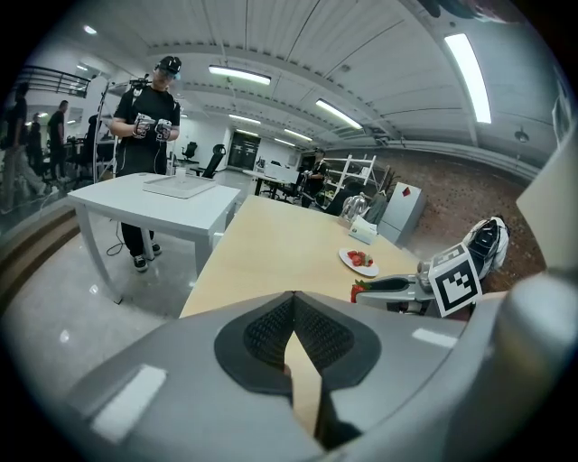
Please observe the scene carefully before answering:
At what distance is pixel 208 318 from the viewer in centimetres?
6.4

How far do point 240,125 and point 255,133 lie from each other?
0.65m

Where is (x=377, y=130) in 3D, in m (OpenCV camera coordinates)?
(2.275, -2.574, 2.758)

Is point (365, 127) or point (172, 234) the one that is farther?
point (365, 127)

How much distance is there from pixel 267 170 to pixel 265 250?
238.6cm

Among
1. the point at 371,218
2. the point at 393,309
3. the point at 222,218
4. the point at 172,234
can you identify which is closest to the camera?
the point at 393,309

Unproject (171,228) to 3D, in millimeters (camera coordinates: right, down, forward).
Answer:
(-361, 1, 333)

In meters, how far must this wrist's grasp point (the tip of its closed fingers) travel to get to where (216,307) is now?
0.16

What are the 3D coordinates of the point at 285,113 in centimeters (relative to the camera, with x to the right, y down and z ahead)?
(-16.4, -363.0, 353.9)

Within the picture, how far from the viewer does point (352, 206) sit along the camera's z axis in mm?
804

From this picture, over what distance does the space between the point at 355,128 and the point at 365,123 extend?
0.44m

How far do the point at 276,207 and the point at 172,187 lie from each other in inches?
21.19

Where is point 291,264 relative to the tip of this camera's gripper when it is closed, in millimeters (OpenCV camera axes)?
(-7, 39, 228)

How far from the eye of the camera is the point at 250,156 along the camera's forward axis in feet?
15.94

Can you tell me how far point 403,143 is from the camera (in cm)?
230.5

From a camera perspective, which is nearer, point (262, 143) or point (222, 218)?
point (222, 218)

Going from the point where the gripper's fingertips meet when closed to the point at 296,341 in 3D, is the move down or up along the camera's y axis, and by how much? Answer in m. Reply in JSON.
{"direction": "down", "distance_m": 0.118}

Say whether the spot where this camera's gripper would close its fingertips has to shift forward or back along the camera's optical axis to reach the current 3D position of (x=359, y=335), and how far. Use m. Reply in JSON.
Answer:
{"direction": "back", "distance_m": 0.058}

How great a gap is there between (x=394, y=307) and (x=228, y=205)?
2.108 feet

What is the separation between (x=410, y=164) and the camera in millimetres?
2420

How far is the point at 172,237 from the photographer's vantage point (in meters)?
1.28

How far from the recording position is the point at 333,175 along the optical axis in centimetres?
452.6

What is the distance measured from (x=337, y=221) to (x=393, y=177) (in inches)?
120.91

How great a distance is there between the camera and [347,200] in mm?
898

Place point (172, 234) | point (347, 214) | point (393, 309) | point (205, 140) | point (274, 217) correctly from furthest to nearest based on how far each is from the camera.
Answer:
1. point (205, 140)
2. point (347, 214)
3. point (274, 217)
4. point (172, 234)
5. point (393, 309)

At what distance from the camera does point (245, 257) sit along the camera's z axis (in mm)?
310

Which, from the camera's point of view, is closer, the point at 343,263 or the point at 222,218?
the point at 343,263
